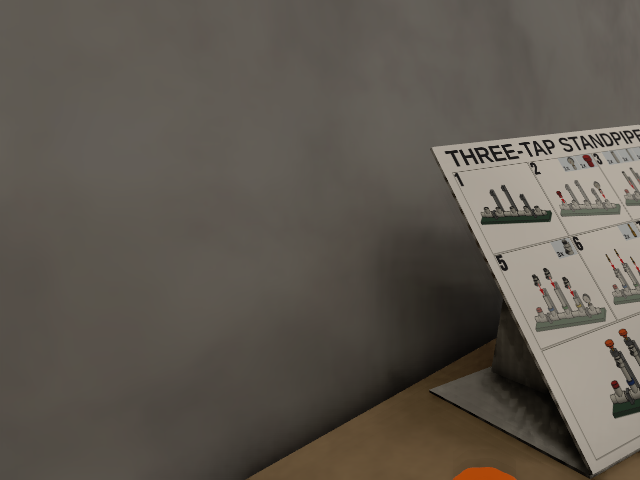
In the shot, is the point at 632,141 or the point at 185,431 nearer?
the point at 185,431

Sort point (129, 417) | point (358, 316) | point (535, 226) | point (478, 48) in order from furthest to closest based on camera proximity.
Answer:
1. point (478, 48)
2. point (358, 316)
3. point (535, 226)
4. point (129, 417)

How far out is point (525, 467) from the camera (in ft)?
1.27

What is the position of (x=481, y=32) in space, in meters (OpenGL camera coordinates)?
(0.224, 0.288, -0.667)

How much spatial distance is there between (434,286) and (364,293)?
125mm

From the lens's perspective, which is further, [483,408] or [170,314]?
[483,408]

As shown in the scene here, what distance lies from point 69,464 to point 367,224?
34.9cm

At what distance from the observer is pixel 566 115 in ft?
2.74

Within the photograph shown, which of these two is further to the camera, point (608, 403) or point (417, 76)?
point (417, 76)

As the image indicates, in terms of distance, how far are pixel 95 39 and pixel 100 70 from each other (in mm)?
22

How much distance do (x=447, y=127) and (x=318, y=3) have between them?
0.24 meters

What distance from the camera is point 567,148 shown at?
53.0 cm

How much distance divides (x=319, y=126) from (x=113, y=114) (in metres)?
0.20

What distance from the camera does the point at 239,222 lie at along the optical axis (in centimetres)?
43.3

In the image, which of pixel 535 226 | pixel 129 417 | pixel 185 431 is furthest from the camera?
pixel 535 226

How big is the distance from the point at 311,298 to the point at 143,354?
0.17 meters

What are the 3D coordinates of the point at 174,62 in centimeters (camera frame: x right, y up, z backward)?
(-11.9, 14.5, -39.2)

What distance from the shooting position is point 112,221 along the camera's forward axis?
36.4cm

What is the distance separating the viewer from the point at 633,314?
0.45 m

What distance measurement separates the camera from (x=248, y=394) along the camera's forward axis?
44.2 cm

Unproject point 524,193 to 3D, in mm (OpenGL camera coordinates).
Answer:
(202, 46, -475)

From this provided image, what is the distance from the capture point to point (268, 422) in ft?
1.50

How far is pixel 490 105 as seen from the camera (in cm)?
68.5
